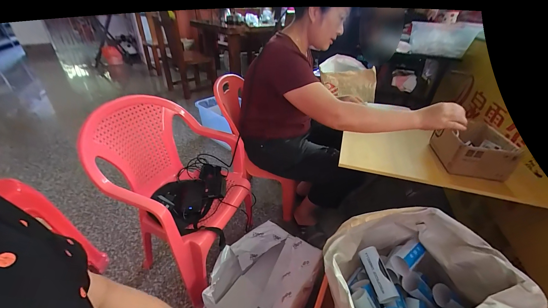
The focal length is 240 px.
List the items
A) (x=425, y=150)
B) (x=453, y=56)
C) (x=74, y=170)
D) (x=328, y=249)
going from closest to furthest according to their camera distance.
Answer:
(x=328, y=249)
(x=425, y=150)
(x=453, y=56)
(x=74, y=170)

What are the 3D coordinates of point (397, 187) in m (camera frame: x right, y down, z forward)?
(0.486, 0.131, 0.924)

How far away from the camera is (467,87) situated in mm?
1383

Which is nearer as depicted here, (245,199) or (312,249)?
(312,249)

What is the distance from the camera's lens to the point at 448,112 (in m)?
0.704

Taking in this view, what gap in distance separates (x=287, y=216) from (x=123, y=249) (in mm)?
824

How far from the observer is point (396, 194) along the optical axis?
0.944 m

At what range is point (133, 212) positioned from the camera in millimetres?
1290

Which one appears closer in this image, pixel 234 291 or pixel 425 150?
pixel 425 150

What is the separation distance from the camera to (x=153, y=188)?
3.001 ft

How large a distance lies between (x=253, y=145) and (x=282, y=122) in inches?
6.48

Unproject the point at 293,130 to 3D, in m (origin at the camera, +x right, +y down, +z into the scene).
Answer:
(0.092, -0.112, 1.123)

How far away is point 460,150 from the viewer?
699 mm

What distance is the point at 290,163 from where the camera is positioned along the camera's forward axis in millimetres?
1011

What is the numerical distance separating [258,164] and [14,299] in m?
0.909

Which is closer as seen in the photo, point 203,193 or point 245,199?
point 203,193

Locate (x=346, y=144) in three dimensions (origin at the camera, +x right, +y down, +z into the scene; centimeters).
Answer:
(25.3, -3.5, 82.0)

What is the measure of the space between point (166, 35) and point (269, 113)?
194.0 centimetres

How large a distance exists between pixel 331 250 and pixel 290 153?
47.3cm

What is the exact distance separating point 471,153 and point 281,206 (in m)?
0.964

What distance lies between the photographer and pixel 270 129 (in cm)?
112.5

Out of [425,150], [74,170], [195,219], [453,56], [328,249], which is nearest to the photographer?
[328,249]

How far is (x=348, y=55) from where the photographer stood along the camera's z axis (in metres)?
1.757
